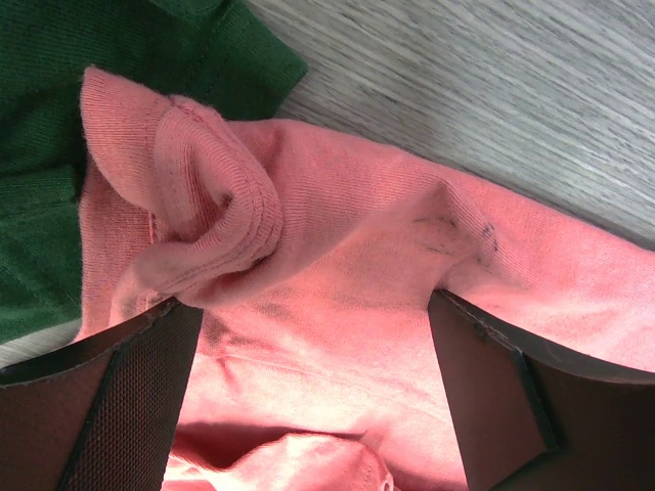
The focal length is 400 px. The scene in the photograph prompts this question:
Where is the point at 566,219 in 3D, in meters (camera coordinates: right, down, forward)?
(0.078, -0.009, 0.130)

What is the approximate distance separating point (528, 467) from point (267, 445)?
0.124m

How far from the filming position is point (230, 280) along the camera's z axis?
115 millimetres

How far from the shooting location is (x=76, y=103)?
0.089 metres

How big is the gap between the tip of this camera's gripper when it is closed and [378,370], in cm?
4.0

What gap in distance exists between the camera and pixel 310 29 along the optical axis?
0.109 m

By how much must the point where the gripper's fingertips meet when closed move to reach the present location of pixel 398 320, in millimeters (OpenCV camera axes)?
(29, 9, 0)

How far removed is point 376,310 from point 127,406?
3.37 inches

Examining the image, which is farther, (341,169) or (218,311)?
(218,311)

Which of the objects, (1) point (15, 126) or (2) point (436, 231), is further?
(2) point (436, 231)

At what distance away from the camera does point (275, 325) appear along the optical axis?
146 mm

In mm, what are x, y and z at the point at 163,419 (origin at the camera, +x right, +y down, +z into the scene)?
(-46, 48, 110)

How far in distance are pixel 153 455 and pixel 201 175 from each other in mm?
73

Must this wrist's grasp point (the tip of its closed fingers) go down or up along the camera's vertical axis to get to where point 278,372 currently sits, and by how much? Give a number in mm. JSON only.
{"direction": "down", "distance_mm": 32}

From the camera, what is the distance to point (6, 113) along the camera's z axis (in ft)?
0.263

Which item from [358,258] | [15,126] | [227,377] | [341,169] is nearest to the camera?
[15,126]

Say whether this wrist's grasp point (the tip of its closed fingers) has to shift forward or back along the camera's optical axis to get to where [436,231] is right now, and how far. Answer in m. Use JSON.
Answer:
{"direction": "back", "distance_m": 0.021}

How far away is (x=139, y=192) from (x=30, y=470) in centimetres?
6.0

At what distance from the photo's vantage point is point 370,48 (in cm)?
11.2

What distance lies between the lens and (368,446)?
0.612ft

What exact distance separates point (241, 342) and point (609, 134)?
14.2cm

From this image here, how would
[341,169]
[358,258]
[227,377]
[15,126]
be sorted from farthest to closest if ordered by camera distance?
[227,377] → [358,258] → [341,169] → [15,126]

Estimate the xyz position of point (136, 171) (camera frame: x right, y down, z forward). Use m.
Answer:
(-0.045, -0.018, 0.094)

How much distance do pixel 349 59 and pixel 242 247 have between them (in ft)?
0.200

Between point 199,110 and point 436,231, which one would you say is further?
point 436,231

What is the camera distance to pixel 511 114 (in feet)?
0.391

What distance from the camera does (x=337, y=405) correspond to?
6.77 inches
